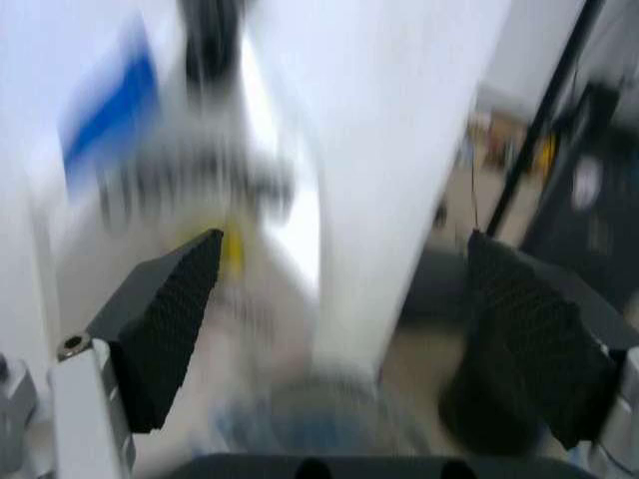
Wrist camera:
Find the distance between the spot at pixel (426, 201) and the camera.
That's 66.8 cm.
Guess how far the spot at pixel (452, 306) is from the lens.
115.2 cm from the camera.
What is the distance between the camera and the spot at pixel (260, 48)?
Depth: 34.8 cm.
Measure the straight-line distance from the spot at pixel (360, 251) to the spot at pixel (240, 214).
Straight line: 28.3 cm.
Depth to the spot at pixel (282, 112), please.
Approximately 36.0 cm.
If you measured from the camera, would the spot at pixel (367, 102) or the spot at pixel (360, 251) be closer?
The spot at pixel (367, 102) is nearer.
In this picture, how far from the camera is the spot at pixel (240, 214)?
38.7 cm.
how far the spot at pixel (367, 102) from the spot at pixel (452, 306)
Just about 85.3 cm.
